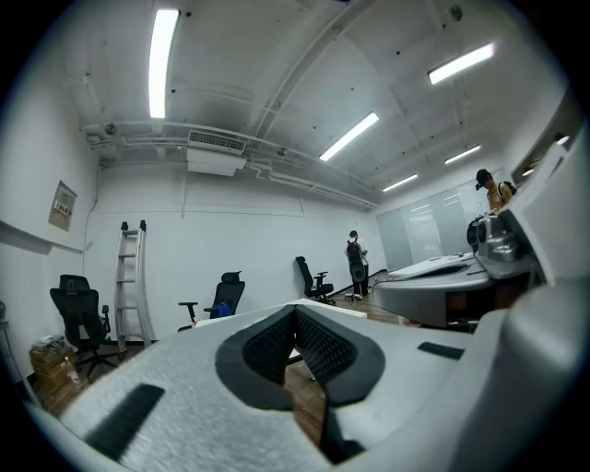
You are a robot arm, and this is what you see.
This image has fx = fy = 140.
Input: The surface at [166, 259] or the surface at [245, 268], which one's closer?
Output: the surface at [166, 259]
Input: Estimate depth: the surface at [284, 129].
Output: 2.39 m
Input: i need the depth for the surface at [292, 192]
Output: 3.51 m
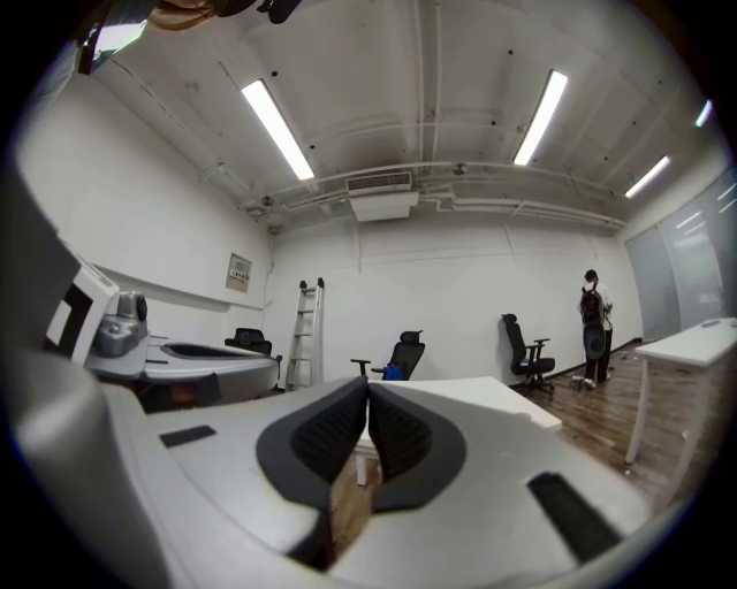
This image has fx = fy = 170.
Input: The surface at [476, 247] or the surface at [220, 324], which one's closer?
Output: the surface at [220, 324]
Input: Estimate depth: the surface at [369, 288].
Output: 2.69 m
Input: i need the depth for the surface at [428, 364]
Output: 2.28 m
